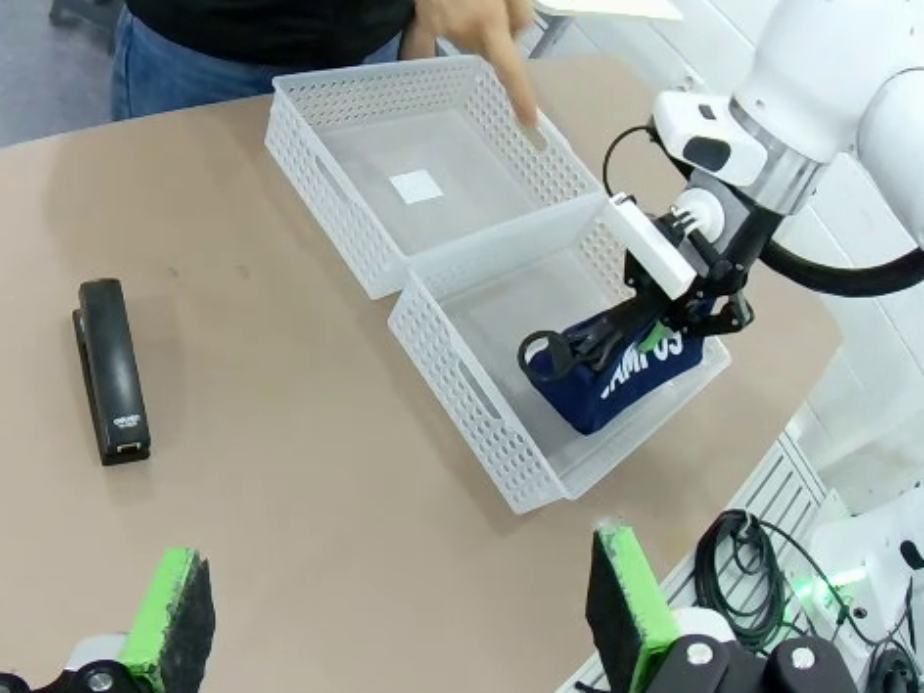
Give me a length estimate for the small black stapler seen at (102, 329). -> 0.119 m.
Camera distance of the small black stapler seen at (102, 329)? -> 0.426 m.
